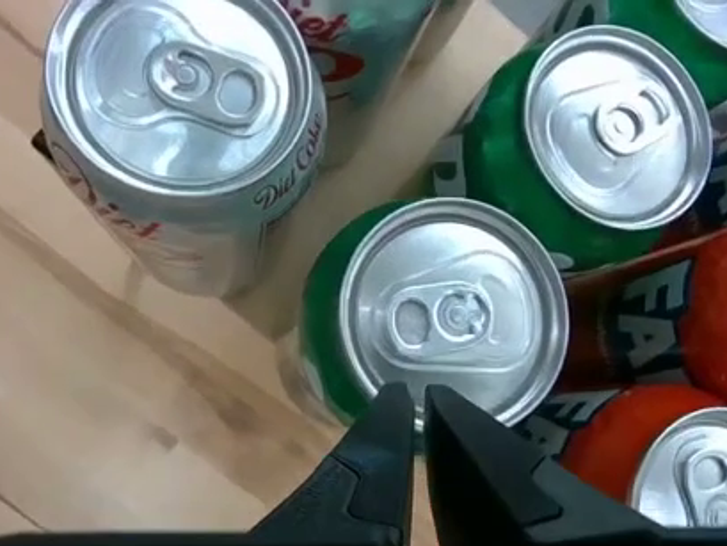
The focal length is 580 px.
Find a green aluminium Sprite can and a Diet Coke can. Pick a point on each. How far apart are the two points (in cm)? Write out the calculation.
Green aluminium Sprite can: at (578, 143), depth ≈ 14.3 cm
Diet Coke can: at (361, 32), depth ≈ 15.2 cm
Difference across the image ≈ 6.3 cm
Depth difference = 15.2 − 14.3 = 0.9 cm
Distance = √(difference across the image² + depth difference²) = √(6.3² + 0.9²) = 6.4 cm
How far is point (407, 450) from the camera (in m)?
0.077
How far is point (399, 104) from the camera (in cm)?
26.6
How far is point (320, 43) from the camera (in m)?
0.153
